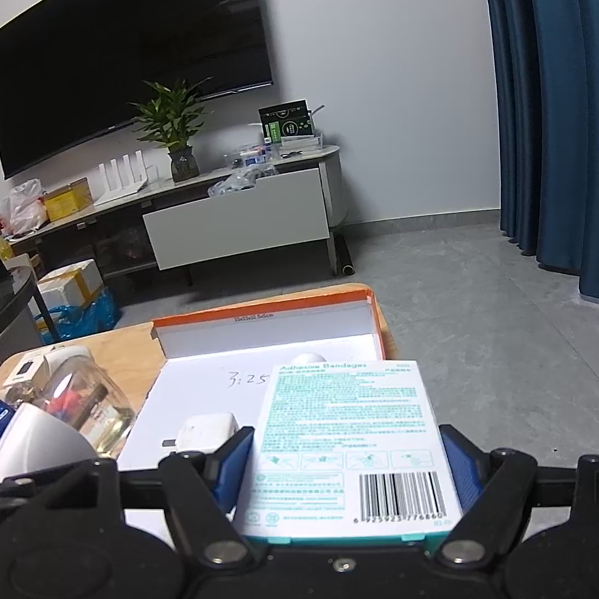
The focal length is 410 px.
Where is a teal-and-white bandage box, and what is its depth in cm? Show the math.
Location: (350, 445)
Edge pixels: (252, 453), (444, 448)
Apparent span = √((444 - 252)² + (453 - 448)²) = 192 px
Real span ≈ 6.0 cm
Distance = focal length × real span / apparent span = 410 × 6.0 / 192 = 12.8 cm
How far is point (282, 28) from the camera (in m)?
1.271
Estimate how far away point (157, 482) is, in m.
0.083
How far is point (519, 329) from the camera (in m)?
1.054
